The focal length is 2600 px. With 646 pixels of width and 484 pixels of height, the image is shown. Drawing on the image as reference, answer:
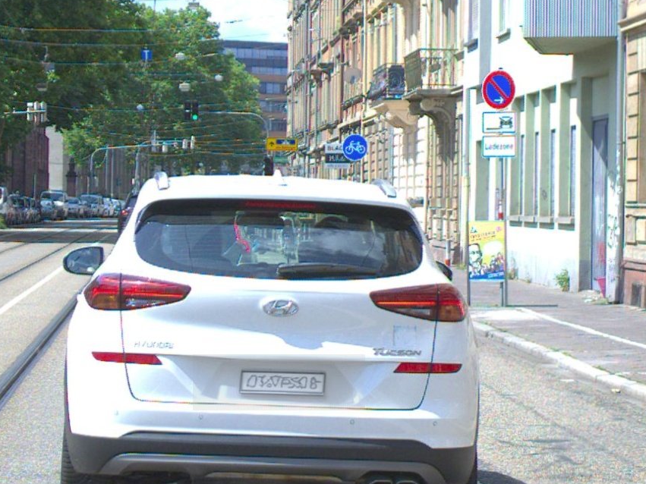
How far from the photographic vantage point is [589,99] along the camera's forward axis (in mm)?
45277

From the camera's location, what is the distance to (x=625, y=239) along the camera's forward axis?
4192cm

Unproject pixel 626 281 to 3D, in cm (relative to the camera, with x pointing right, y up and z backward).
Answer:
(469, -61, -4038)

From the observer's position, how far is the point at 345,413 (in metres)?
10.5

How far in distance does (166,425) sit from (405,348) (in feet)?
3.36

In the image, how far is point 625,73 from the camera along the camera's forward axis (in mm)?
41577

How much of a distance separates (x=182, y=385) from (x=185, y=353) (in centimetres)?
13

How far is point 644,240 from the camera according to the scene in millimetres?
38942

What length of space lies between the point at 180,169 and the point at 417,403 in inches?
53.7

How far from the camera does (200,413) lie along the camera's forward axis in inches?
416

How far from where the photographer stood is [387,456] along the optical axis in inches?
415

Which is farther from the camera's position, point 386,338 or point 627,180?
point 627,180

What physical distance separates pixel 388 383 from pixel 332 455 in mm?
378

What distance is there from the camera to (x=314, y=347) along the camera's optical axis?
10562mm

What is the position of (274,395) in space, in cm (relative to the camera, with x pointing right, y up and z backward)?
(-20, -62, -1058)

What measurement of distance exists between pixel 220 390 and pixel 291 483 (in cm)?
48

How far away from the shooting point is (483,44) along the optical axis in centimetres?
6047

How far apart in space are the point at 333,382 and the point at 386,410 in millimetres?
242

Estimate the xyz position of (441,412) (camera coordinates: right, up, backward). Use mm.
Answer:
(483, -690, -10658)

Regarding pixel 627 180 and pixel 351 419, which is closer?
pixel 351 419
